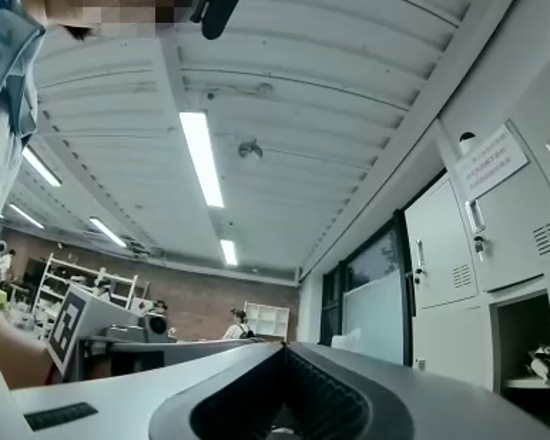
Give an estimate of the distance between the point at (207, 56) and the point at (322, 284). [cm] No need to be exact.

Somewhere around 420 centimeters.

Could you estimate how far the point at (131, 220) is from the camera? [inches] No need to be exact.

It's 150 inches away.

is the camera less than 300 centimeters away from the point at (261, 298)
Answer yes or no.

no

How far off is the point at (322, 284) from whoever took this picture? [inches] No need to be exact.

It's about 171 inches away.

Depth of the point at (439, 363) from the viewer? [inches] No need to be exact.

Depth: 19 inches.

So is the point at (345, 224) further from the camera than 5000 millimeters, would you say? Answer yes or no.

no

